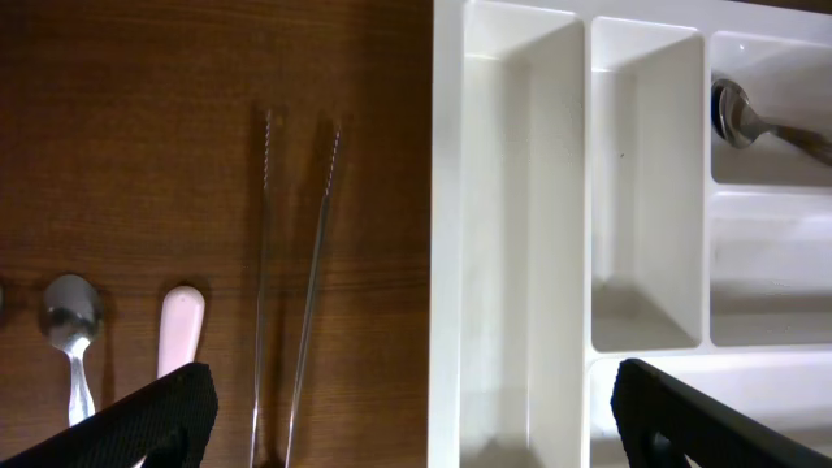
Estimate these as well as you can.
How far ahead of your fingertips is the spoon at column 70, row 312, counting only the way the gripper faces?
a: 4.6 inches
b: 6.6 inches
a
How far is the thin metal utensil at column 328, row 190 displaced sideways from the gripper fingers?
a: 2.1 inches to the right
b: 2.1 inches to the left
b
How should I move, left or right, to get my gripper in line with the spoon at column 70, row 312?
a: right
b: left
b
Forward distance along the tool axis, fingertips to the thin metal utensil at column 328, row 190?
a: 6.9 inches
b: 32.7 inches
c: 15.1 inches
a
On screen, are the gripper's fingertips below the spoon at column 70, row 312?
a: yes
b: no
a
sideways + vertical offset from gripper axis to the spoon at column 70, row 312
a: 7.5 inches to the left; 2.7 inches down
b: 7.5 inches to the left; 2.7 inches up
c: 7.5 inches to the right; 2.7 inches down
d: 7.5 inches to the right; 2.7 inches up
a
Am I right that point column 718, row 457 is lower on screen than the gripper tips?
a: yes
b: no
a
